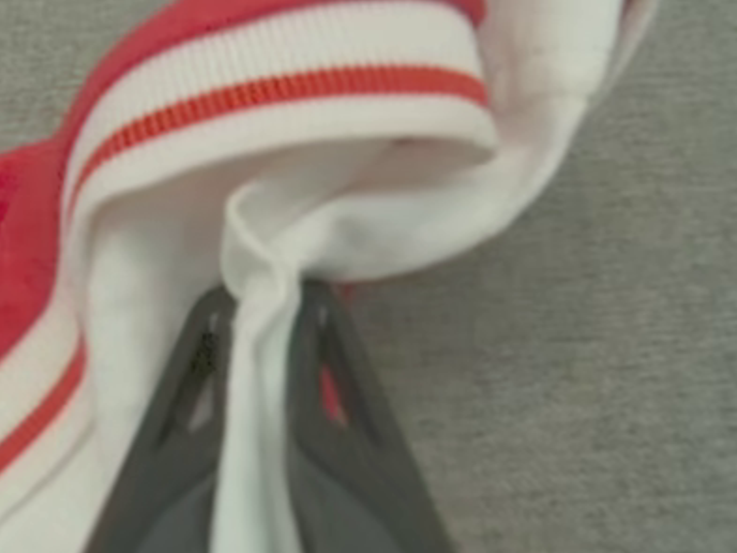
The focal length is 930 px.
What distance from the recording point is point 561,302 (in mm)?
140

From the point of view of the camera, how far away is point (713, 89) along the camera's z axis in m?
0.166

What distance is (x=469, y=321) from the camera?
13.8cm

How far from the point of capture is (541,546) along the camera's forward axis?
0.398 feet

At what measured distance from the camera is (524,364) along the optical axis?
0.135 metres

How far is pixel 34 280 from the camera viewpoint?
0.430ft

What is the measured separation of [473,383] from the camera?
13.3 cm

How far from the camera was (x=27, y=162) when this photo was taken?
0.148 metres

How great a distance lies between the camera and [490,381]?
133 mm

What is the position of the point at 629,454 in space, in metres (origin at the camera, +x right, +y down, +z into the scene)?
(0.034, 0.023, 0.128)
